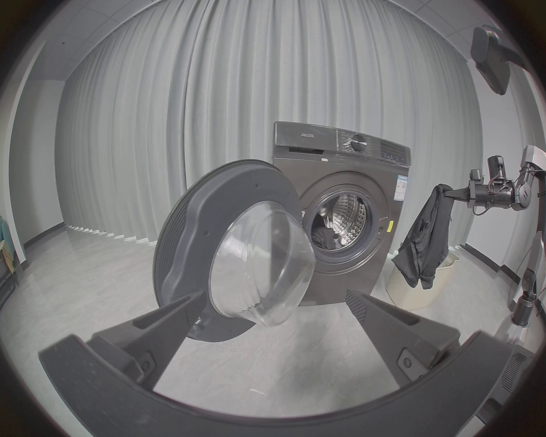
lens-to-open door distance	24.2 centimetres
camera-to-spot at pixel [150, 183] distance	101.0 centimetres
the spot at pixel [164, 289] camera distance	17.3 centimetres
